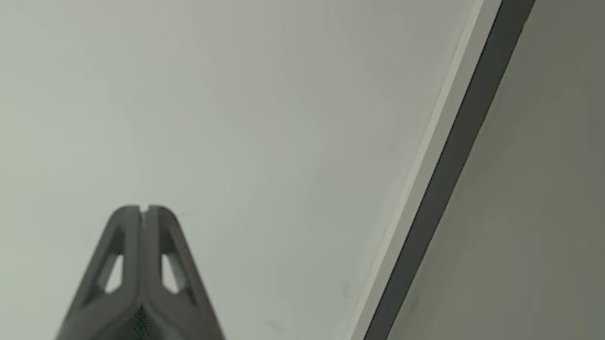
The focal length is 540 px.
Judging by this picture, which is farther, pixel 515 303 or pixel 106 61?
pixel 515 303

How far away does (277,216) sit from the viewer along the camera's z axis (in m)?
0.766

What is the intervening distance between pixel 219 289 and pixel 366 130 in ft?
1.015

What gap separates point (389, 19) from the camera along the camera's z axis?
67.4cm

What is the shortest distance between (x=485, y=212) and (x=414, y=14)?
27.2 centimetres

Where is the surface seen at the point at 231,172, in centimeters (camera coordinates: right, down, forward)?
(-9.1, 0.2, 71.0)

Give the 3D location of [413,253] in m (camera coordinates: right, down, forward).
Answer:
(0.157, 0.124, 0.865)

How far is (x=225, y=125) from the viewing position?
26.57 inches

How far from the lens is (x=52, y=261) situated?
69.4cm

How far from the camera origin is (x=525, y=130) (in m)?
0.727

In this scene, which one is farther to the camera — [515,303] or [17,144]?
[515,303]

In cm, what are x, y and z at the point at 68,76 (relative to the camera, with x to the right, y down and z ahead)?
(-26.3, -11.0, 58.1)

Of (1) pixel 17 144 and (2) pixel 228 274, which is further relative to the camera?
(2) pixel 228 274

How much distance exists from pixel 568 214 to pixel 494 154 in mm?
131

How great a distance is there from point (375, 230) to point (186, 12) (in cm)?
41.8

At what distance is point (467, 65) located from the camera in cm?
72.5

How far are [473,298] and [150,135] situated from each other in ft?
1.548

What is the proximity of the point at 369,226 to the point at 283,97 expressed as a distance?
0.819 feet

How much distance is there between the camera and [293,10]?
2.070 feet

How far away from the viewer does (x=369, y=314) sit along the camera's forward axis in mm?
897

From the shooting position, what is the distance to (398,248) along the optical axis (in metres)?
0.843
